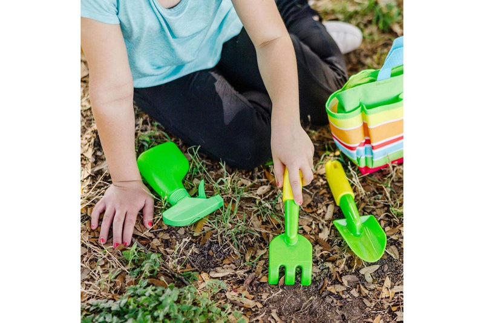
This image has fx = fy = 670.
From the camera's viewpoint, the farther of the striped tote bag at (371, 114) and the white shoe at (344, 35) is the white shoe.
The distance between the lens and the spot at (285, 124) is one thousand eighty-two millimetres.
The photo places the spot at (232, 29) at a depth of one thousand two hundred thirty-three millimetres.
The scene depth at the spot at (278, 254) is one thousand seventy-eight millimetres.
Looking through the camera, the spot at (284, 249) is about one thousand eighty-four millimetres away.
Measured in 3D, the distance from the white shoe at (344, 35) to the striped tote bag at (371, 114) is three hundred forty-seven millimetres.
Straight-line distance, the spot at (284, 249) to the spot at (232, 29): four hundred twenty-two millimetres.
